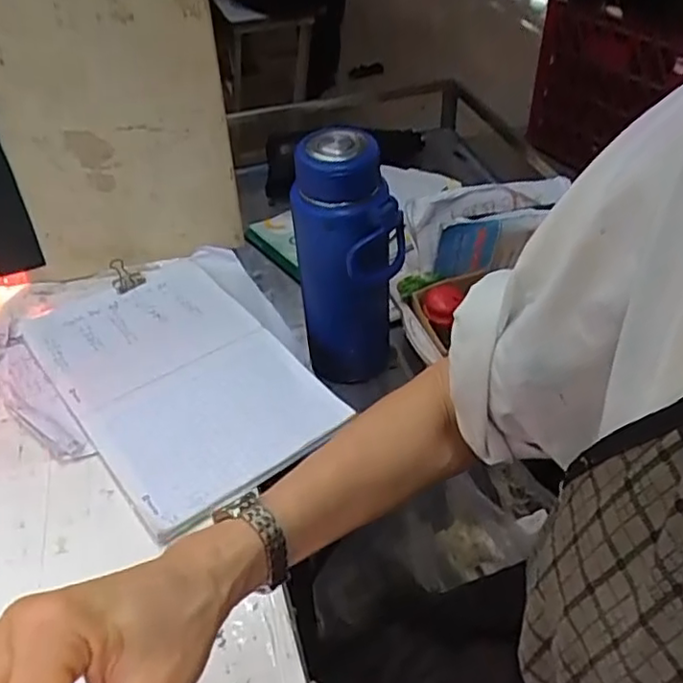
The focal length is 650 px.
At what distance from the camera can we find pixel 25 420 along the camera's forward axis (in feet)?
1.951

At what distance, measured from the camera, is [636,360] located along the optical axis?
0.883 feet

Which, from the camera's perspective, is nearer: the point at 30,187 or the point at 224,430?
the point at 224,430

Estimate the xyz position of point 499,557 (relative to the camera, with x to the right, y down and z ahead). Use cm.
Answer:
(17.2, 23.6, 70.6)

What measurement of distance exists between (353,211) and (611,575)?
1.400 feet

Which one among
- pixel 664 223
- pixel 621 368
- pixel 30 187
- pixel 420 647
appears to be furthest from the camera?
pixel 30 187

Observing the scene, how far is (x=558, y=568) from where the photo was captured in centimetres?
28.9

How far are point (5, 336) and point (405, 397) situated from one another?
461mm

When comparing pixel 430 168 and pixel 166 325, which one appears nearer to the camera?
pixel 166 325

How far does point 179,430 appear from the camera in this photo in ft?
1.934

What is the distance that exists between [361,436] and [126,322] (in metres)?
0.397

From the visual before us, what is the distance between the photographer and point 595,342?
1.020 feet

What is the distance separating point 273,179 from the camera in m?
1.063

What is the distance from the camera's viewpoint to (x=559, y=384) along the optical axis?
1.130ft

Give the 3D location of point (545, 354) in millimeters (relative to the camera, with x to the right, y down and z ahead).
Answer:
(104, 7, 332)

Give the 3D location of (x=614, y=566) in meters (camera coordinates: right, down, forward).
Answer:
(0.110, 0.090, 0.260)

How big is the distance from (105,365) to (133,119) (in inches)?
9.61

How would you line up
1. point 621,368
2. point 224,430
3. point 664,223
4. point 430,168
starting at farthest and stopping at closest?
1. point 430,168
2. point 224,430
3. point 621,368
4. point 664,223

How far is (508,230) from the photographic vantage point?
740 mm

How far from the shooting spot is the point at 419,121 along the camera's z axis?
1163 millimetres

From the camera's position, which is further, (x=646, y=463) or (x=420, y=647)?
(x=420, y=647)

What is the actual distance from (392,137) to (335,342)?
1.801 feet

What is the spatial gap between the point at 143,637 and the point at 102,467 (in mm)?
328
